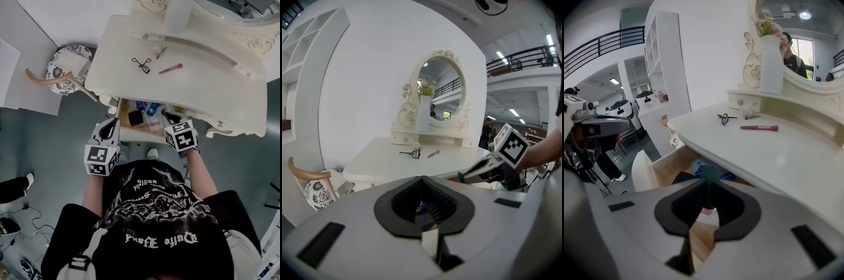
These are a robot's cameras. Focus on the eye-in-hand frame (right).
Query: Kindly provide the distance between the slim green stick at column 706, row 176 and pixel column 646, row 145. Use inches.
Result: around 79.3 inches
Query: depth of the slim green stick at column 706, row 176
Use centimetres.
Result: around 11.5 centimetres
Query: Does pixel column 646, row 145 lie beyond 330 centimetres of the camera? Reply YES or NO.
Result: NO
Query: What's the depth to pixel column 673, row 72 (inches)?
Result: around 28.2 inches
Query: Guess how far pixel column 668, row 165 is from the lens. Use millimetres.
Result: around 280 millimetres
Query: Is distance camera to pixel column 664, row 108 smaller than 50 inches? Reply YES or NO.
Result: YES
